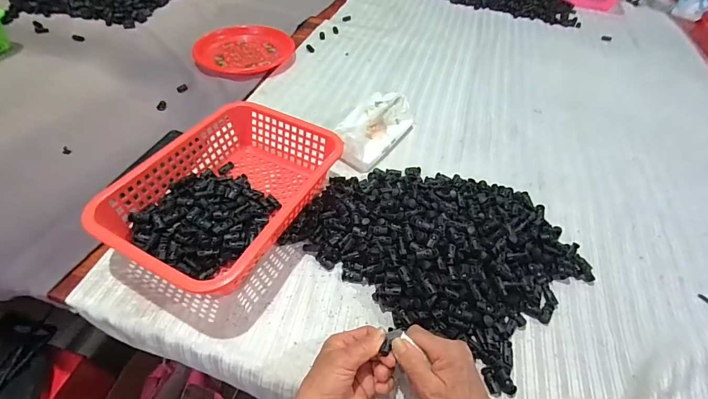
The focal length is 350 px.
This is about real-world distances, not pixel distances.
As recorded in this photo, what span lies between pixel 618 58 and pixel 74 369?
130.2 cm

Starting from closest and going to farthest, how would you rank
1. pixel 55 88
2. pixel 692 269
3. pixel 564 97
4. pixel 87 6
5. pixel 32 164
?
pixel 692 269
pixel 32 164
pixel 55 88
pixel 564 97
pixel 87 6

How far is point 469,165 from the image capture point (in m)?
0.608

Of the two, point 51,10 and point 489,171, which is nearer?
point 489,171

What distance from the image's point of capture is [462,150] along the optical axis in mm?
635

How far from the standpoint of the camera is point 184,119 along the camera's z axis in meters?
0.673

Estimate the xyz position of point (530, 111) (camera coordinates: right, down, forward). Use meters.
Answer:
(0.363, -0.181, 0.723)

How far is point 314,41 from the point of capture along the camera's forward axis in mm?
875

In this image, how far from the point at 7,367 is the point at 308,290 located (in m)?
0.499

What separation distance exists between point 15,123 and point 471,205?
2.524 feet

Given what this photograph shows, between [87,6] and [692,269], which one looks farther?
[87,6]

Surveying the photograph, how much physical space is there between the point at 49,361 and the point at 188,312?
1.045 feet

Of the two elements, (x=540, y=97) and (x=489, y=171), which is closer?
(x=489, y=171)

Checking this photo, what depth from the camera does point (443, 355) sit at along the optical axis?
1.115ft

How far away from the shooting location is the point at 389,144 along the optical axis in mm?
619

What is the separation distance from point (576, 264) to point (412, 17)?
32.55 inches

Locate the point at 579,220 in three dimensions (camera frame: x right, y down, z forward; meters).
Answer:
(0.352, 0.033, 0.548)

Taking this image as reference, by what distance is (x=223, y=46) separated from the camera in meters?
0.810

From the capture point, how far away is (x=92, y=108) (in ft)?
2.099

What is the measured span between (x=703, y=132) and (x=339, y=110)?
27.45 inches

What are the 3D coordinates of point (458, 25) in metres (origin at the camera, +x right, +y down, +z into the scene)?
(0.295, -0.488, 0.990)

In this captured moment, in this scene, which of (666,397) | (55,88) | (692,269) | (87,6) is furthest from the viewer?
(87,6)

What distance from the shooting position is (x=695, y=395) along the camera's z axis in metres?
0.396
